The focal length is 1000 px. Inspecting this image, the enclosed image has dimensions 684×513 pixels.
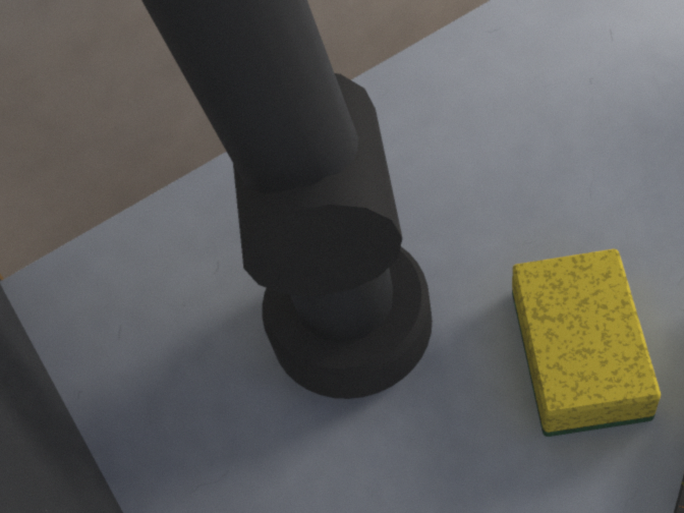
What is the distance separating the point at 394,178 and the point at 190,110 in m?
0.292

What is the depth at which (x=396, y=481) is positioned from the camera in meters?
0.547

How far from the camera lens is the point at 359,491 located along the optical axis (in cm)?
54.7

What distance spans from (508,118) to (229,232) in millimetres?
201

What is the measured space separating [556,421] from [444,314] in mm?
101

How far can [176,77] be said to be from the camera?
0.849 metres

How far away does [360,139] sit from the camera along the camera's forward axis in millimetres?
461

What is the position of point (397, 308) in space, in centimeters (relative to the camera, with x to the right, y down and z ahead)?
(3.1, 2.9, 56.4)

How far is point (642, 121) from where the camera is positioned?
65.4 cm

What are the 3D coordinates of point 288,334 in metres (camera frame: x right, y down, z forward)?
(-0.030, 0.044, 0.565)

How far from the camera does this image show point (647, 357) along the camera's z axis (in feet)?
1.739

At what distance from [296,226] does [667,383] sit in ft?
0.809

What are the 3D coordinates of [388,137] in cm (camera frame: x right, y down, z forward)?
(3.1, -8.0, 67.6)

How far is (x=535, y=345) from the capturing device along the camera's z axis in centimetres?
54.3

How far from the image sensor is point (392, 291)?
56.8cm

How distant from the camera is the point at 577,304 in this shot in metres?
0.553
